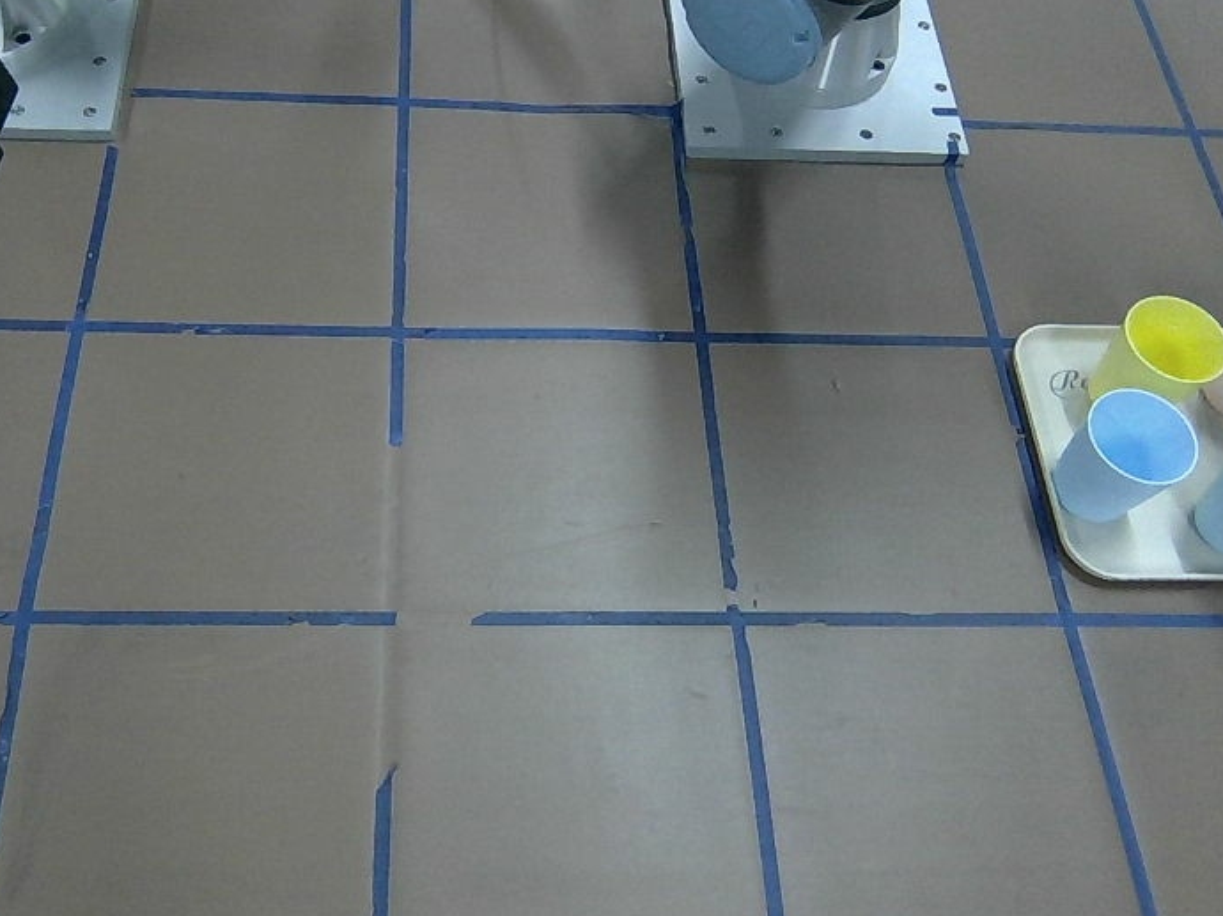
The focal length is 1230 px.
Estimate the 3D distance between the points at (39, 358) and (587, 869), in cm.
55.0
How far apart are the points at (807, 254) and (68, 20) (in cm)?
67.5
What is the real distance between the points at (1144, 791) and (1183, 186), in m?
0.56
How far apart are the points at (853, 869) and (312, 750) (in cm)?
35.3
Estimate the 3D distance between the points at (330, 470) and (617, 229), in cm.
32.3
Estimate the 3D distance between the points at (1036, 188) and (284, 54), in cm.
67.5
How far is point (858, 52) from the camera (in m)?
1.06
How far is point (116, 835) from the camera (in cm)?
77.1
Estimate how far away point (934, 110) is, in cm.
109.6
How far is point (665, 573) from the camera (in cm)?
87.5
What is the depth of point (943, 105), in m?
1.10
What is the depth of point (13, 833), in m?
0.77
